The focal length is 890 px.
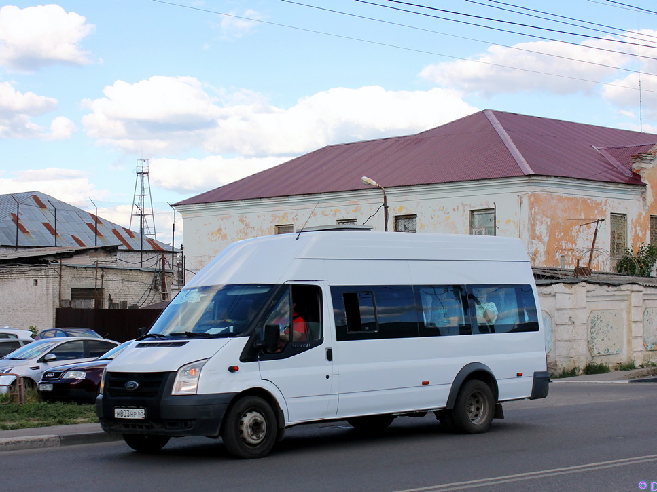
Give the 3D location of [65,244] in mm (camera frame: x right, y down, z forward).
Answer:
(-15704, -81, 52474)

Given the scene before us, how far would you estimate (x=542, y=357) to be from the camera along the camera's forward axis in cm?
1328

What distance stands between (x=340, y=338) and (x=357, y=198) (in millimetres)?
25915

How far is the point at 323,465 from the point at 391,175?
27.7m

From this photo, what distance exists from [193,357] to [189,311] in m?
1.07

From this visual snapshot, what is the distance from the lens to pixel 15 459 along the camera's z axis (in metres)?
10.5

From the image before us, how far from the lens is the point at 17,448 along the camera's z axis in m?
11.3

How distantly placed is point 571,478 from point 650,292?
19.0m

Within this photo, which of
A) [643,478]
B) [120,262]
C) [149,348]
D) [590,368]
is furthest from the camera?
[120,262]

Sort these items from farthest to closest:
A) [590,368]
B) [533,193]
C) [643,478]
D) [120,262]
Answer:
[120,262]
[533,193]
[590,368]
[643,478]

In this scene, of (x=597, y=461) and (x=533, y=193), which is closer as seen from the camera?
(x=597, y=461)

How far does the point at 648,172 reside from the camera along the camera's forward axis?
3557cm

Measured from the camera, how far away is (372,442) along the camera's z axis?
1174 centimetres

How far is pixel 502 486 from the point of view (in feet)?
27.3

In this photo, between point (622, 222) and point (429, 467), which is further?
point (622, 222)

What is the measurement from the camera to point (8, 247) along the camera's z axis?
49.3 meters

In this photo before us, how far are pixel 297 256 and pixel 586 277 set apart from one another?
56.9 ft

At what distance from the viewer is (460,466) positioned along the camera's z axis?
9.44 m

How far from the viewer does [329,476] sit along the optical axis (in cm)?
896

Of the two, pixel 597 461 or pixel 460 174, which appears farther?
pixel 460 174

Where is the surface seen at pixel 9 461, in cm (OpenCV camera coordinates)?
(-372, 252, 1023)

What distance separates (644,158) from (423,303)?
2619cm

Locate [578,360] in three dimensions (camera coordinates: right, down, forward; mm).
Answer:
(6727, 3092, 24113)
